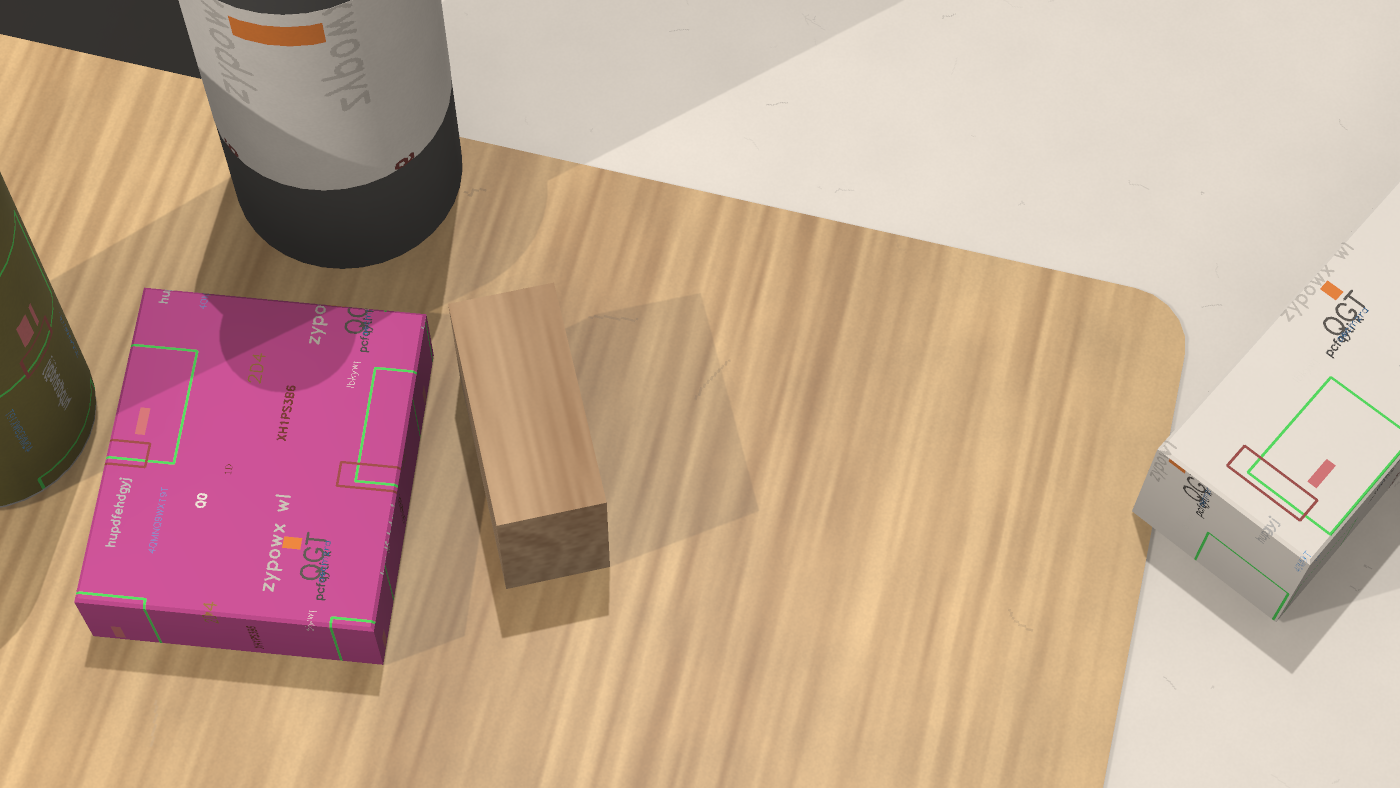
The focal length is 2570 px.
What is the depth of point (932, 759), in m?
0.61
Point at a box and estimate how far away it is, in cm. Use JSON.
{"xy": [258, 477], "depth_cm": 61.1}
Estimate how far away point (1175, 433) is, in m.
0.60
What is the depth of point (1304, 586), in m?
0.62
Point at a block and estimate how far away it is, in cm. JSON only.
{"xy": [531, 435], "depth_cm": 60.0}
